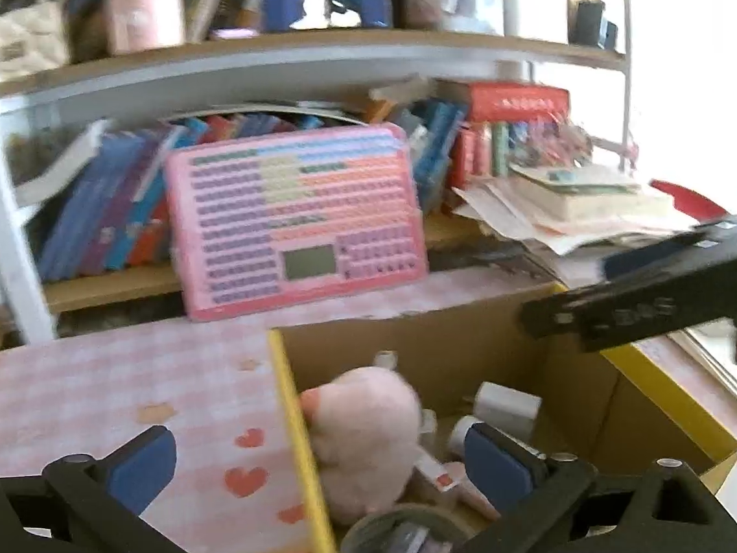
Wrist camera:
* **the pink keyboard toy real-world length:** 32.7 cm.
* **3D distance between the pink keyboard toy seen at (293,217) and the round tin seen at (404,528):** 42.7 cm.
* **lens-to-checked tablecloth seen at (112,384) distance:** 48.9 cm.
